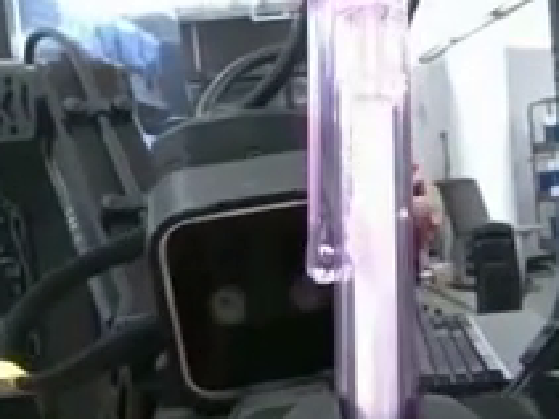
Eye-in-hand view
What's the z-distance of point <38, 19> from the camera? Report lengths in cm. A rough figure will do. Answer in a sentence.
The distance between the lens and point <38, 19> is 99 cm.
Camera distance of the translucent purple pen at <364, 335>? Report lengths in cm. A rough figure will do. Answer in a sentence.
The translucent purple pen at <364, 335> lies at roughly 10 cm from the camera.
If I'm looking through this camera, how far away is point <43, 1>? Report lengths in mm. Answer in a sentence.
The camera sees point <43, 1> at a depth of 1016 mm.
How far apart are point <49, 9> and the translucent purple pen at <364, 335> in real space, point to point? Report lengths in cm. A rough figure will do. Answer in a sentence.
The Euclidean distance from point <49, 9> to the translucent purple pen at <364, 335> measures 100 cm.
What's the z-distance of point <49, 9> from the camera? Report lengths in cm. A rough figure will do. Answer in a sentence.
The z-distance from the camera to point <49, 9> is 103 cm.
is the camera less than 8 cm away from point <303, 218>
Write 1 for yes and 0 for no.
0
